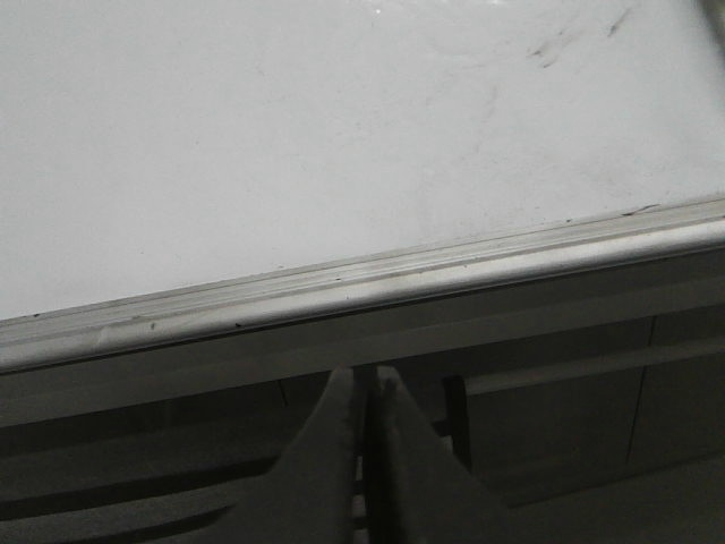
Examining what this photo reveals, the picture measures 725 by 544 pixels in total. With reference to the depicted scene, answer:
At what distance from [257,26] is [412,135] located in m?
0.08

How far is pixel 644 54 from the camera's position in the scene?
0.22 m

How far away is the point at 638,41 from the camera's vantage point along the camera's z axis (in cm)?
22.1

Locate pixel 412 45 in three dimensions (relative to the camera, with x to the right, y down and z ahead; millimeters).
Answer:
(20, -81, 223)

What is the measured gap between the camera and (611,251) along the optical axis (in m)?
0.21

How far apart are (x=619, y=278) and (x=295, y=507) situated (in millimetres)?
180

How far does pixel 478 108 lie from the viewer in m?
0.22

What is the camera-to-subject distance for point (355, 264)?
0.22m

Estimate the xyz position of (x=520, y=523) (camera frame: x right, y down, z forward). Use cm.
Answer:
(1.8, 3.2, 6.6)

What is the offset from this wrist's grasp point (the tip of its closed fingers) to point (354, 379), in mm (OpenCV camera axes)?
(-1, -9, -11)

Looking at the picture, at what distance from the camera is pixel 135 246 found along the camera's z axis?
222 mm

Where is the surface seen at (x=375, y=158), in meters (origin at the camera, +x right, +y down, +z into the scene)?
(0.005, -0.036, 0.222)

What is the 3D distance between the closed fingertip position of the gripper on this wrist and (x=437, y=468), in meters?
0.04

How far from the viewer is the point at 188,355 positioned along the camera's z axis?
0.702 ft

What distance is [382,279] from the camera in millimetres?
220

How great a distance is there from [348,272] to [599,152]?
0.357ft

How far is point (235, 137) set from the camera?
0.734ft

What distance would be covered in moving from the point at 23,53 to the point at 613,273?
0.25 m

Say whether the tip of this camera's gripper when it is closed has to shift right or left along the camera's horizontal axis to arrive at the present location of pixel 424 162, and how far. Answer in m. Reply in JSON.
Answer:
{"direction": "right", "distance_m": 0.025}

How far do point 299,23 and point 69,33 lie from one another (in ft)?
0.30

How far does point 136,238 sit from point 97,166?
3.3cm

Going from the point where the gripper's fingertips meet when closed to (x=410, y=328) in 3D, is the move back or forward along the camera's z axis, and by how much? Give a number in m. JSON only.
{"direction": "forward", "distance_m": 0.097}
